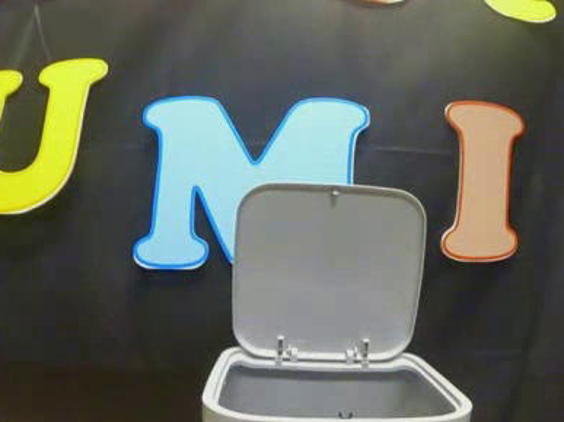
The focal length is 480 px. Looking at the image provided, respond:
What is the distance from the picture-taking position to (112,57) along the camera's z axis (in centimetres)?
72.4

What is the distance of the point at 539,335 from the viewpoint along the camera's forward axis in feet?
2.399

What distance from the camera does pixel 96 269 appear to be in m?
0.684

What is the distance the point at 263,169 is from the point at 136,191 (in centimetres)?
19.8

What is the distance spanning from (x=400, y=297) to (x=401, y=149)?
33.9cm

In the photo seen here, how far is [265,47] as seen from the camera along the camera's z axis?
0.734 meters

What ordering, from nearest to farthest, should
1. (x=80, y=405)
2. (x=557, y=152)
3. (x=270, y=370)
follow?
1. (x=270, y=370)
2. (x=80, y=405)
3. (x=557, y=152)

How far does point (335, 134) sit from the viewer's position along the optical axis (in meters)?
0.702

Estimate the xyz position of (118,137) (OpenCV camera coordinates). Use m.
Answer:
(-0.257, -0.140, 0.703)

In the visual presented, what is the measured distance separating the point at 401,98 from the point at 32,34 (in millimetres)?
676

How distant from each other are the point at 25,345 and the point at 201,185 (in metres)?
0.431

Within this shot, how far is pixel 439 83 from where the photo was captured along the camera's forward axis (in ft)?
2.418

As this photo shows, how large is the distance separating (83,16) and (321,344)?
75.8cm

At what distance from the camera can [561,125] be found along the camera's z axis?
74.5 cm

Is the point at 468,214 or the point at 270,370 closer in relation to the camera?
the point at 270,370

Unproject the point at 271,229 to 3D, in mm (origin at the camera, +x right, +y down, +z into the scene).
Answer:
(-10, 20, 459)

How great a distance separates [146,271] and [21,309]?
0.242 meters

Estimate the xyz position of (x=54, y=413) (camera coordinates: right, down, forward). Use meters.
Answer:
(-0.409, 0.387, 0.673)

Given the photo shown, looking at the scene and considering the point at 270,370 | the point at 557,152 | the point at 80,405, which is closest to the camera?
the point at 270,370

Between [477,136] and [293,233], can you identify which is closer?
[293,233]

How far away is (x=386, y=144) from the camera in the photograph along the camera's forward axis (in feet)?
2.348

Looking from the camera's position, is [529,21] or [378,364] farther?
[529,21]

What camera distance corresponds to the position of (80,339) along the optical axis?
0.678 m
